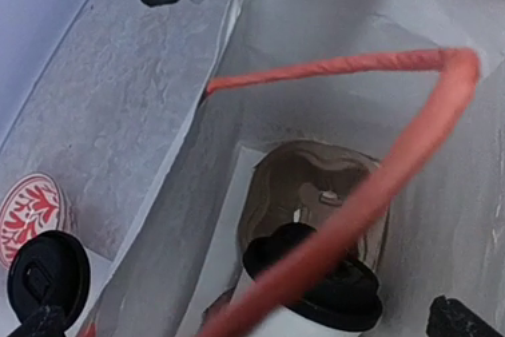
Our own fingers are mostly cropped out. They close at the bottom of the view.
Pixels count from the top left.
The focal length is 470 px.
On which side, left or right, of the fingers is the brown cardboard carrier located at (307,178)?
Right, judging by the image.
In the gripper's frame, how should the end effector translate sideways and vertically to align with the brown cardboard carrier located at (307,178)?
Move 53 mm right and 133 mm down.
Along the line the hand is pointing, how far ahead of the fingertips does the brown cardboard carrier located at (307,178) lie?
245 mm.
